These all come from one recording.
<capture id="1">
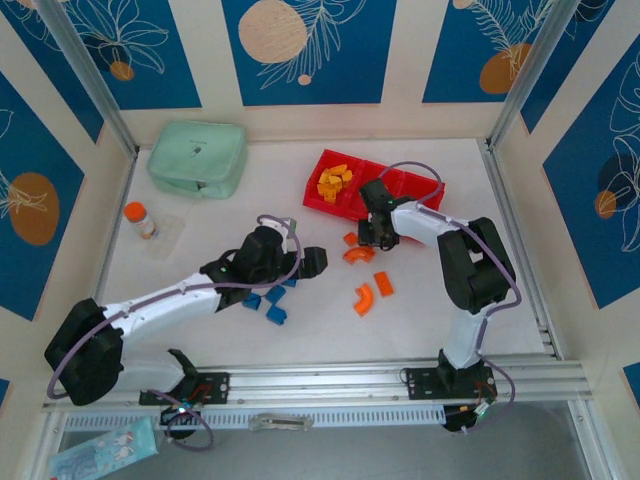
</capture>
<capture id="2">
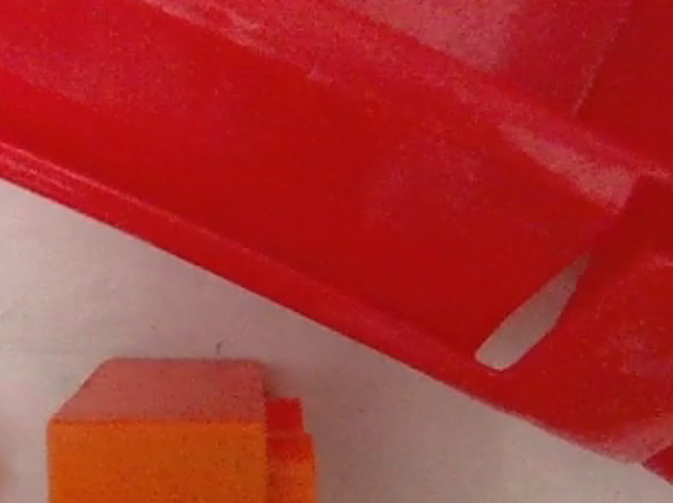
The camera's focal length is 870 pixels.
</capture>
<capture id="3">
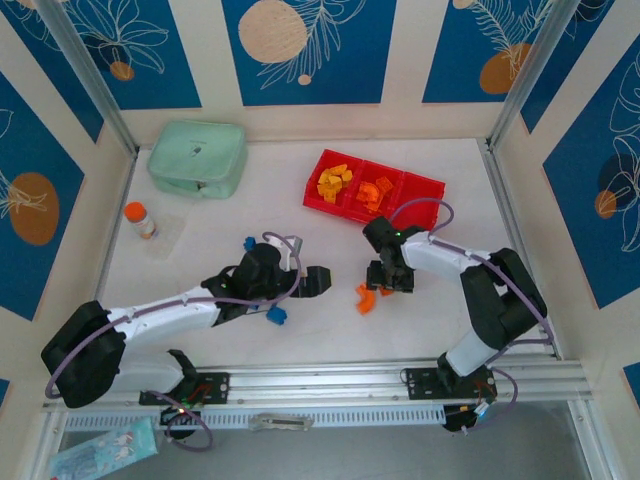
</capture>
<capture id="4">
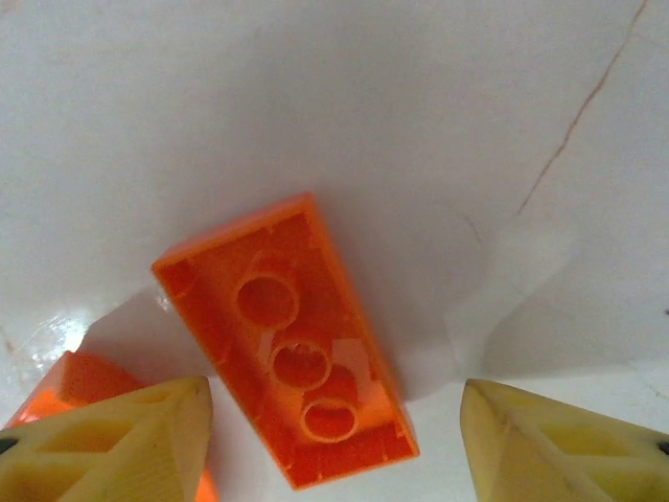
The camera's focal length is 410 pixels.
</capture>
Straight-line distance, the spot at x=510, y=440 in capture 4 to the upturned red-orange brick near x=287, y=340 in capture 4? 4.4cm
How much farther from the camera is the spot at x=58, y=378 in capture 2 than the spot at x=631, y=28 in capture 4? 3.2cm
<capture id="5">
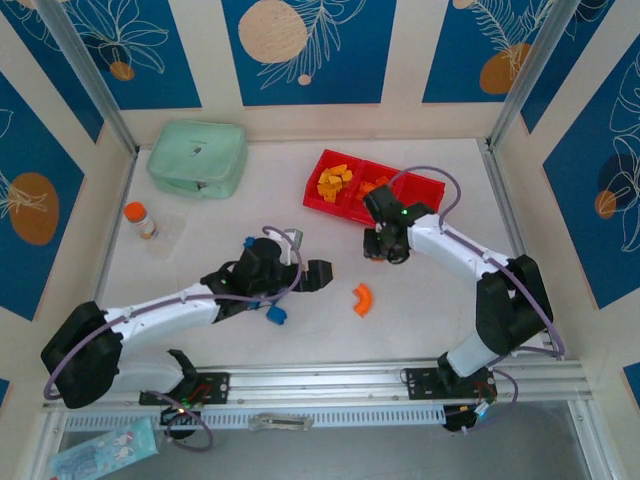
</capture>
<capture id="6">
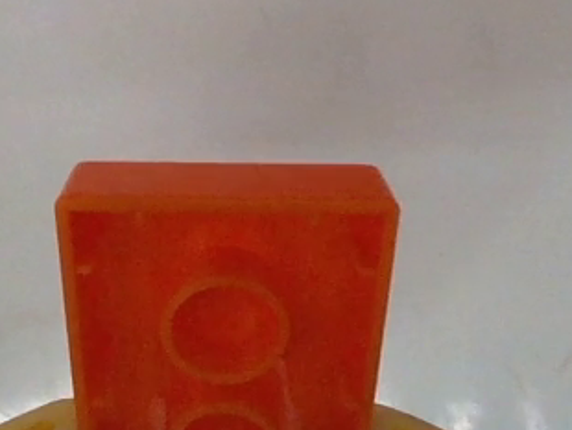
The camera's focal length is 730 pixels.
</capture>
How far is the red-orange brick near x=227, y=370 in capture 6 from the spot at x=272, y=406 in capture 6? 0.7cm
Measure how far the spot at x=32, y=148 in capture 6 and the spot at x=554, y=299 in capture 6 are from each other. 12.6cm
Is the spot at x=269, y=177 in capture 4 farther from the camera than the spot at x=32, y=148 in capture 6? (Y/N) N
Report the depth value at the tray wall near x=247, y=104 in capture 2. 6.1cm
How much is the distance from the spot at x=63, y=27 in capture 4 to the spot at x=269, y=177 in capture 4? 4.4cm
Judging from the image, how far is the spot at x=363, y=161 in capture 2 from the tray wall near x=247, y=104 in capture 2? 0.9cm
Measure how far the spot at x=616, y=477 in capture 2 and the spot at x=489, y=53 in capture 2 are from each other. 5.2cm
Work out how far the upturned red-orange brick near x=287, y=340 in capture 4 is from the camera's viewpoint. 8.0cm
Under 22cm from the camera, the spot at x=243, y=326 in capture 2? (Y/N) Y
